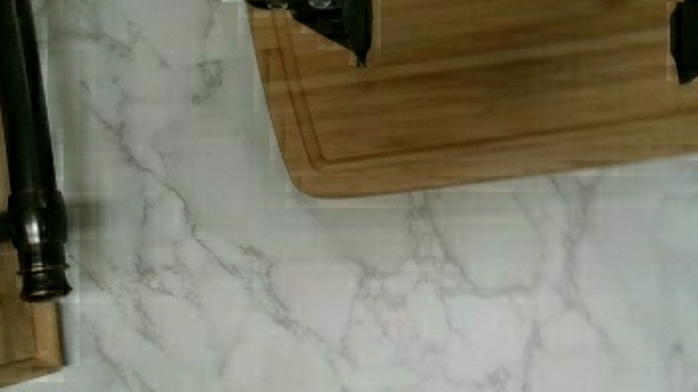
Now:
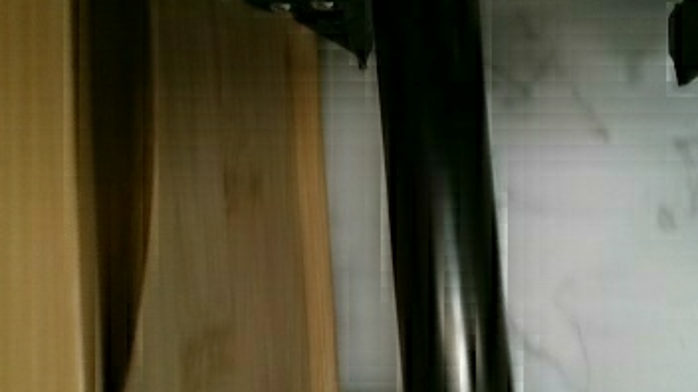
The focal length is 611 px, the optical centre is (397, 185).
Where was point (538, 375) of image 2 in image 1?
[144, 180]
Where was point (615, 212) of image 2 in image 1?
[174, 99]
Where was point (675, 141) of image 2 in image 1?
[198, 63]
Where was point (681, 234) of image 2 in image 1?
[203, 105]
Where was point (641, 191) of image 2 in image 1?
[185, 87]
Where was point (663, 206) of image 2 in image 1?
[195, 94]
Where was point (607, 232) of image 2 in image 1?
[171, 109]
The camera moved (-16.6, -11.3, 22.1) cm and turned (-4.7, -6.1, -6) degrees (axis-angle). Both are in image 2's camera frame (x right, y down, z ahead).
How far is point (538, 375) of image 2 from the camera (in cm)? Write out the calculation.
In image 1: (144, 180)
Lens distortion: small
Corrected for the turn = (144, 180) rotated by (4.7, 6.1, 6) degrees = (220, 109)
Shift in x = 220 - 538 = -318 px
Pixels from centre = 220 - 397 = -177 px
Depth = (focal length * move right - pixels from centre * move ahead) / shift = (611 * (-16.6) - (-177) * 22.1) / (-318) = (-10142.6 - (-3911.7)) / (-318) = -6230.9 / (-318) = 19.6 cm
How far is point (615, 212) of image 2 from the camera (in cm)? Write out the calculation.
In image 1: (174, 99)
Lens distortion: small
Corrected for the turn = (174, 99) rotated by (4.7, 6.1, 6) degrees = (255, 31)
Shift in x = 255 - 615 = -360 px
Pixels from centre = 255 - 397 = -142 px
Depth = (focal length * move right - pixels from centre * move ahead) / shift = (611 * (-16.6) - (-142) * 22.1) / (-360) = (-10142.6 - (-3138.2)) / (-360) = -7004.4 / (-360) = 19.5 cm
